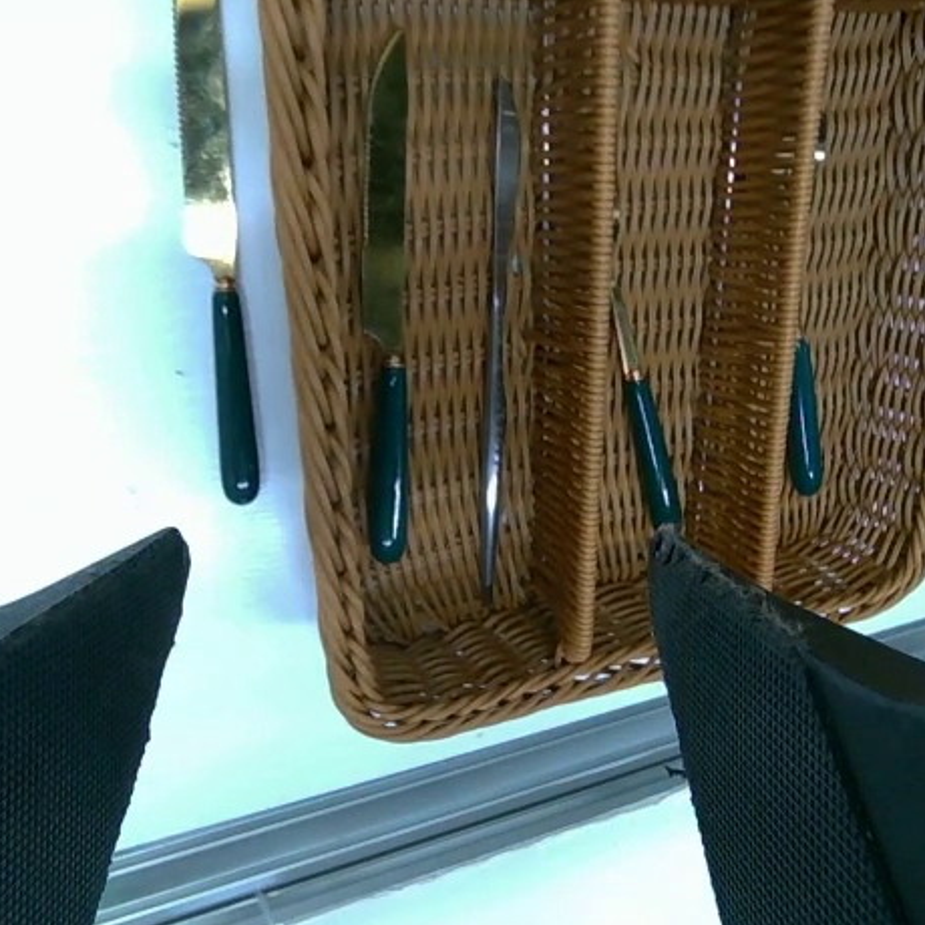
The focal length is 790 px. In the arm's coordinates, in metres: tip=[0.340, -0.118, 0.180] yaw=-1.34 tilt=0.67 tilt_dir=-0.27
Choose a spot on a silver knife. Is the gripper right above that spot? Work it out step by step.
Silver knife: pixel (509, 125)
Where the gripper would land: (302, 409)
Offset right in the image ≈ 0.089 m
Offset up in the image ≈ 0.089 m
Image right, in the arm's axes = (cos(yaw), sin(yaw)) = (cos(-1.34), sin(-1.34)) = (0.229, -0.973)
Image up, in the arm's axes = (-sin(yaw), cos(yaw)) = (0.973, 0.229)
Move = offset right × image right + offset up × image up = 0.089 × (0.229, -0.973) + 0.089 × (0.973, 0.229) = (0.107, -0.066) m
Goal = tip + move = (0.340, -0.118) + (0.107, -0.066) = (0.447, -0.184) m
Length of the move = √(0.107² + (-0.066)²) = 0.126 m
Lined up (within 0.02 m)? 0.126 ≥ 0.02, so no
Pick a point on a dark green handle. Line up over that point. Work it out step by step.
Dark green handle: pixel (240, 469)
Where the gripper would land: (302, 409)
Offset right in the image ≈ -0.016 m
Offset up in the image ≈ -0.035 m
Image right, in the arm's axes = (cos(yaw), sin(yaw)) = (cos(-1.34), sin(-1.34)) = (0.229, -0.973)
Image up, in the arm's axes = (-sin(yaw), cos(yaw)) = (0.973, 0.229)
Move = offset right × image right + offset up × image up = -0.016 × (0.229, -0.973) + (-0.035) × (0.973, 0.229) = (-0.038, 0.008) m
Goal = tip + move = (0.340, -0.118) + (-0.038, 0.008) = (0.302, -0.110) m
Length of the move = √((-0.038)² + 0.008²) = 0.039 m
Lined up before moving (within 0.02 m)? 0.039 ≥ 0.02, so no
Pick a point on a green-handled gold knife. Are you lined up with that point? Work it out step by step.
Green-handled gold knife: pixel (210, 222)
Where the gripper would land: (302, 409)
Offset right in the image ≈ -0.019 m
Offset up in the image ≈ 0.055 m
Image right, in the arm's axes = (cos(yaw), sin(yaw)) = (cos(-1.34), sin(-1.34)) = (0.229, -0.973)
Image up, in the arm's axes = (-sin(yaw), cos(yaw)) = (0.973, 0.229)
Move = offset right × image right + offset up × image up = -0.019 × (0.229, -0.973) + 0.055 × (0.973, 0.229) = (0.049, 0.031) m
Goal = tip + move = (0.340, -0.118) + (0.049, 0.031) = (0.389, -0.087) m
Length of the move = √(0.049² + 0.031²) = 0.058 m
Lined up (within 0.02 m)? 0.058 ≥ 0.02, so no
